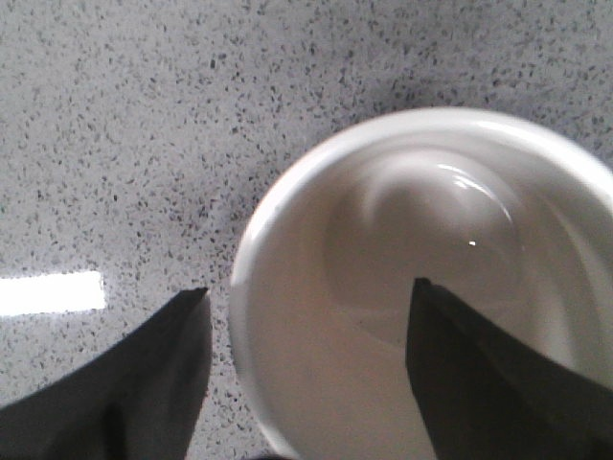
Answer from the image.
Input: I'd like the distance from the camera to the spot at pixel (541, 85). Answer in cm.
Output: About 17.4 cm
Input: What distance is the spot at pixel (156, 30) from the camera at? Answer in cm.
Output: About 20.0 cm
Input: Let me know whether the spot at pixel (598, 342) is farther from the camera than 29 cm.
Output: No
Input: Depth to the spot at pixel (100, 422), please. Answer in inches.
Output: About 2.6 in
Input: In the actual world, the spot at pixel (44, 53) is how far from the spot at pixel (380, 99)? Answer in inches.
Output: About 5.9 in
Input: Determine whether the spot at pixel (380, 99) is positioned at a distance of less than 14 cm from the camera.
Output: No
